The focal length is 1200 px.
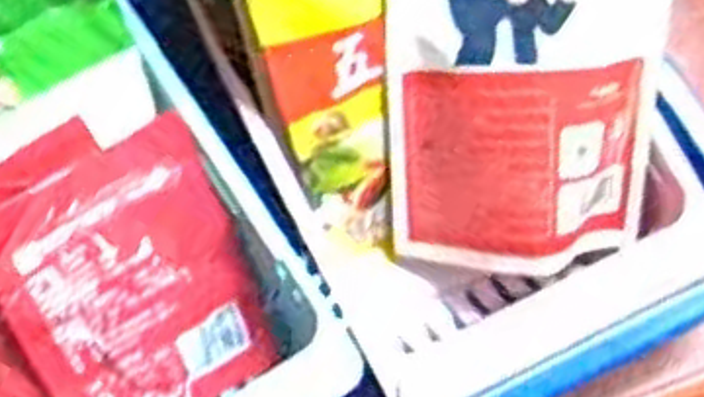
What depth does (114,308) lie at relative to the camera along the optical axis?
1.537 feet

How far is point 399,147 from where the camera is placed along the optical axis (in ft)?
1.64

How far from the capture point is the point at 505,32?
1.566ft

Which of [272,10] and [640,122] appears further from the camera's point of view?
[640,122]

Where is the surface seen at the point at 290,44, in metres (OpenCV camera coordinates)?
(-0.024, -0.059, 0.459)

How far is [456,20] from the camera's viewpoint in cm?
47.7

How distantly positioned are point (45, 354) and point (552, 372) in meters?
0.20

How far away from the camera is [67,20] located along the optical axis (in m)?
0.47

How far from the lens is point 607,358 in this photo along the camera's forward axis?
47.8cm

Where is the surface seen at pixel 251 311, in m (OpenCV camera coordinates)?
(-0.042, 0.047, 0.501)

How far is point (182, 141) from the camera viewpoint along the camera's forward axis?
0.48 meters

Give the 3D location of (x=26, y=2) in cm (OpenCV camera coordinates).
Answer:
(-12.7, -7.7, 45.6)

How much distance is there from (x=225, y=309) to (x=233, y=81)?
9.5cm

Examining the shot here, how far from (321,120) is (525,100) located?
8.1 cm

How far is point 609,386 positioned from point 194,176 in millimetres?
203

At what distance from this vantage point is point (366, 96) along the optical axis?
485mm

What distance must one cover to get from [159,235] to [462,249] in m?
0.13

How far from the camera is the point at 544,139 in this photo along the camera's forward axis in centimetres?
48.7

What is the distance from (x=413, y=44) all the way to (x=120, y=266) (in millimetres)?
146
